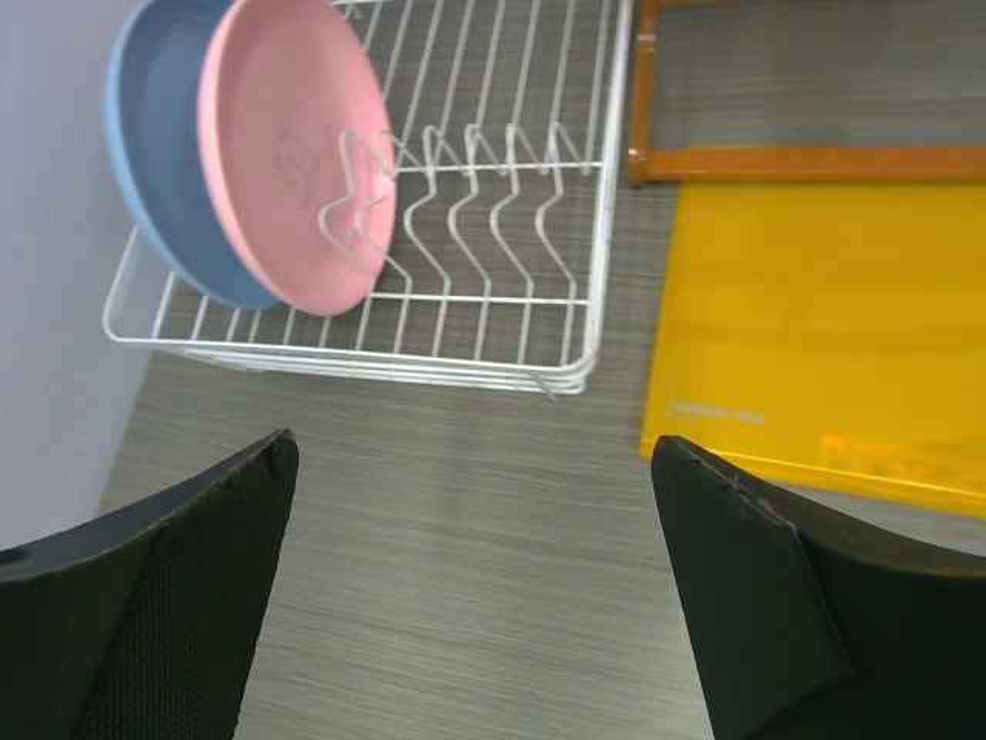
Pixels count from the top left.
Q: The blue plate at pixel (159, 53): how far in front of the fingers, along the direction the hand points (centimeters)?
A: Roughly 27.3 cm
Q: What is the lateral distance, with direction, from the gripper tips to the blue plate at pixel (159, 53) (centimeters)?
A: 18.2 cm to the left
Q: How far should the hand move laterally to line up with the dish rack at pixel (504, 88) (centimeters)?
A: 1.5 cm to the right
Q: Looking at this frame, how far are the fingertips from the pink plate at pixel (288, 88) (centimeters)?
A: Roughly 31.5 cm
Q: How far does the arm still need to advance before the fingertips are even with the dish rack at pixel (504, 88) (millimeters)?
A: Roughly 421 mm
